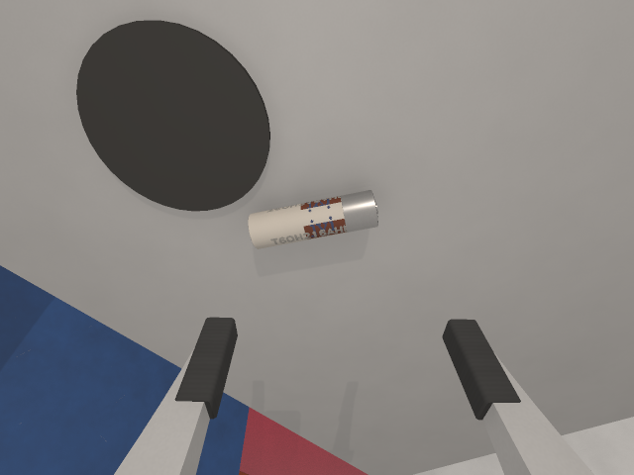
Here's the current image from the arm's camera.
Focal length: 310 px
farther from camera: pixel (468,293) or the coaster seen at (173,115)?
pixel (468,293)
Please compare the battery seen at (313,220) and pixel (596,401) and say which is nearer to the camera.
the battery seen at (313,220)
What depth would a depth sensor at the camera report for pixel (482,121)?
15.5 cm
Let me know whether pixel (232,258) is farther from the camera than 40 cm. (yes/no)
no
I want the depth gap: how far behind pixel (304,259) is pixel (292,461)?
212.6 cm
